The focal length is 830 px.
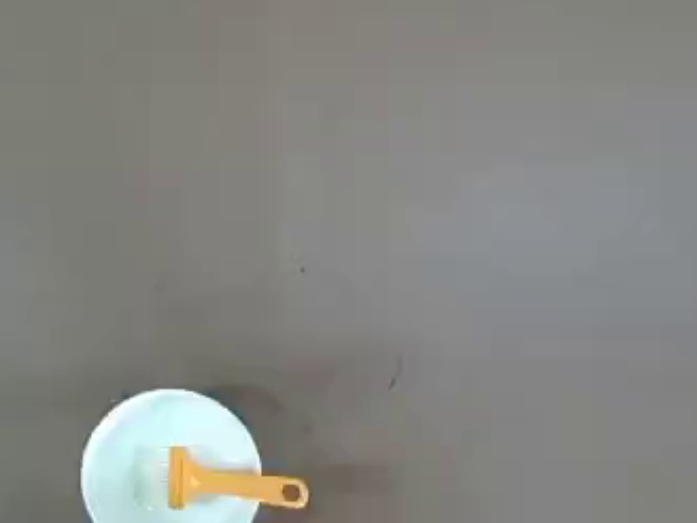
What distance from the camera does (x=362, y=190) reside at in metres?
0.586

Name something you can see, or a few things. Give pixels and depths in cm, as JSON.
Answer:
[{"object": "plate", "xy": [149, 502], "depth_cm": 57.3}]

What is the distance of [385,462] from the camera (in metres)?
0.579

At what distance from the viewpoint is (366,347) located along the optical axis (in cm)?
58.2

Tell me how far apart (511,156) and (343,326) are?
0.552 ft

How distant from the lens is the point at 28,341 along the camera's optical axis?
599mm

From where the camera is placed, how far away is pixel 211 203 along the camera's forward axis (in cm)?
59.3

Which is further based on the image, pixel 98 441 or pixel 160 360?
pixel 160 360

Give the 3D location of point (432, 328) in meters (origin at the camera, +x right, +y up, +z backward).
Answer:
(0.060, -0.048, -0.579)

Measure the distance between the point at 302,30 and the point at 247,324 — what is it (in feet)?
0.684

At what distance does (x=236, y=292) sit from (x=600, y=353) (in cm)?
26.1

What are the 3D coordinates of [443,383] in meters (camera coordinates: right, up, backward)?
(0.068, -0.087, -0.578)

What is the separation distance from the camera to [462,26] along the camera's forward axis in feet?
1.917

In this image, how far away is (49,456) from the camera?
59.6 centimetres

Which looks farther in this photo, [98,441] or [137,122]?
[137,122]

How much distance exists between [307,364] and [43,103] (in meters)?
0.258

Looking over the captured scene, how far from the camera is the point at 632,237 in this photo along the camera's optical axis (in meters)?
0.571
